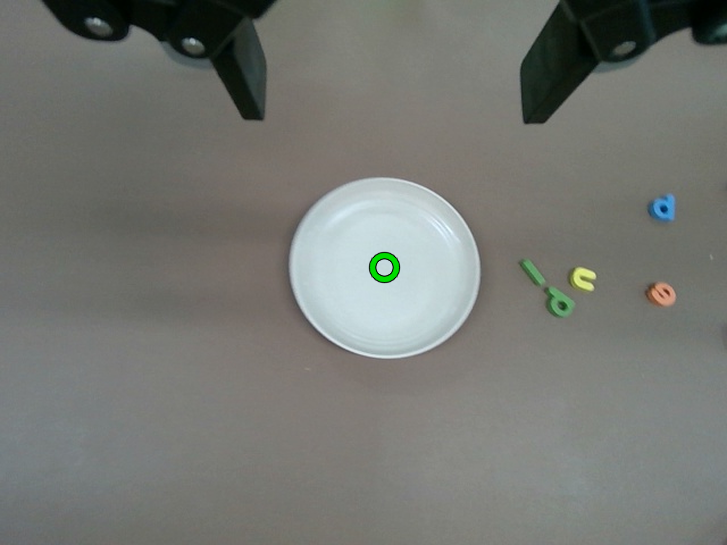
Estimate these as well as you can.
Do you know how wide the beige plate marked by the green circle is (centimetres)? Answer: approximately 20.1 cm
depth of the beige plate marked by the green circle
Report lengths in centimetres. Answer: approximately 48.3 cm
